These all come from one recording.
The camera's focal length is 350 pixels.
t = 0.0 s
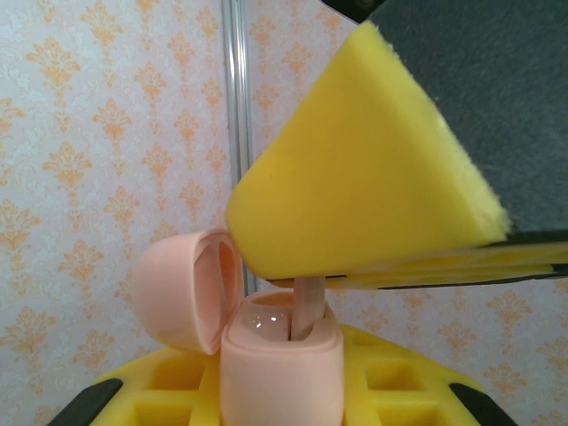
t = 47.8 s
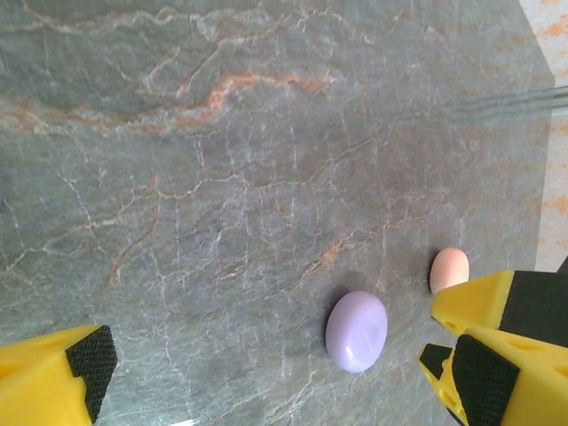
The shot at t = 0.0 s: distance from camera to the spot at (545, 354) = 530 millimeters.
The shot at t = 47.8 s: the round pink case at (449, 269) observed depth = 297 millimeters.
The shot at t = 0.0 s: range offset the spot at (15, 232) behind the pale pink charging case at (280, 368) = 331 millimeters.
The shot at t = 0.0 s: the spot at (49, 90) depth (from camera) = 405 millimeters.
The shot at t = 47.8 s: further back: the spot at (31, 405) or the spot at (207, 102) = The spot at (207, 102).
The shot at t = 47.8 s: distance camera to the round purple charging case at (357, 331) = 203 millimeters.
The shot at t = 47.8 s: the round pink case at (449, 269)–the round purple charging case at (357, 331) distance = 139 millimeters.
